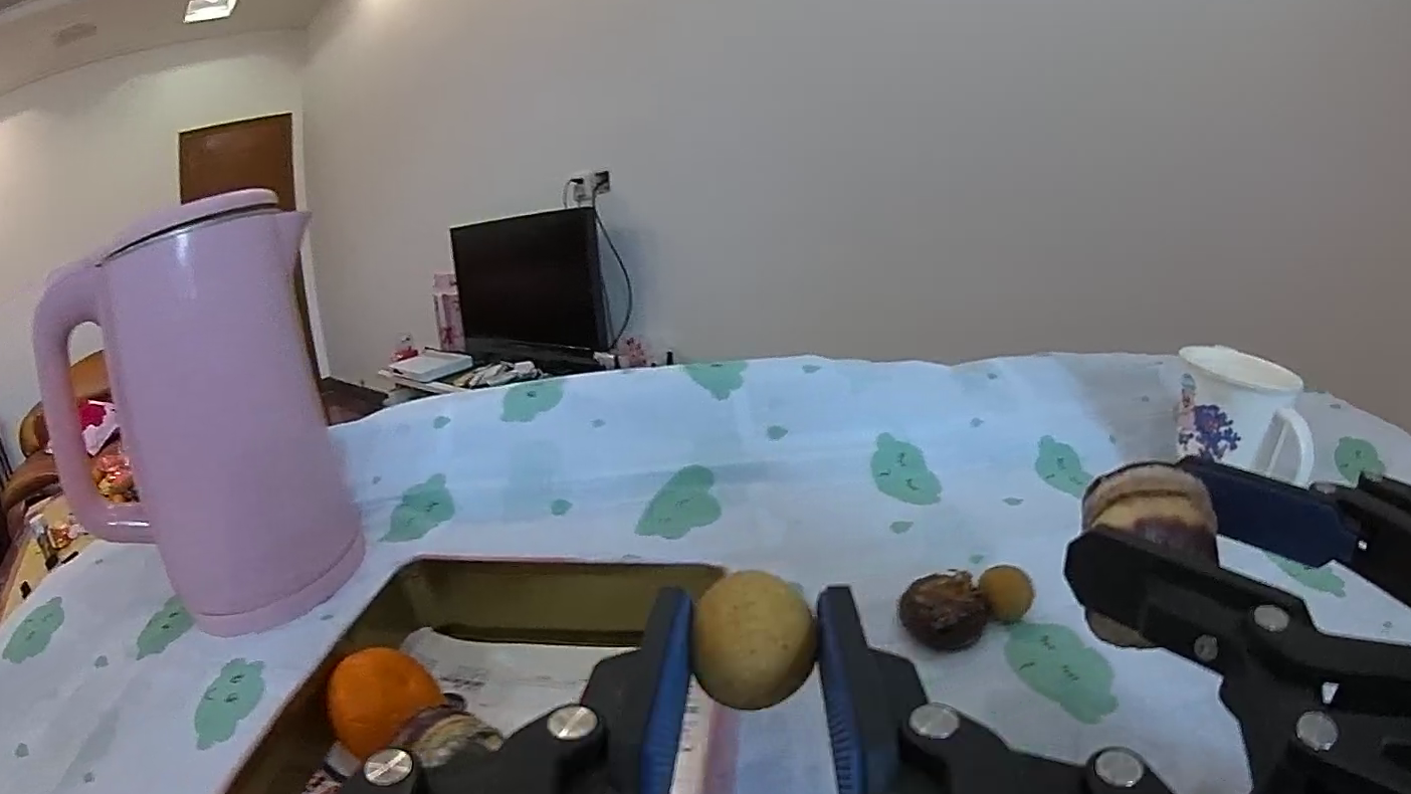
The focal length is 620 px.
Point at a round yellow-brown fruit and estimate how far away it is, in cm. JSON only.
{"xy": [752, 622], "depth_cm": 10.6}
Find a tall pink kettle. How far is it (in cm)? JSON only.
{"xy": [249, 514], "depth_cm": 23.9}
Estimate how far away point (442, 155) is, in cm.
209.1
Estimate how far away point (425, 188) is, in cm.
221.0
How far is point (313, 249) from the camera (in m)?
3.087
